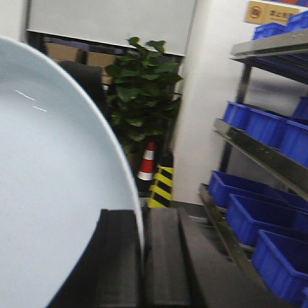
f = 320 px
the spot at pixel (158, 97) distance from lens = 9 ft
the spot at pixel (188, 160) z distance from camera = 9 ft
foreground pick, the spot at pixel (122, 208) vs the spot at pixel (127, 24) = the spot at pixel (122, 208)
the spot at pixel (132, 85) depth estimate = 9 ft
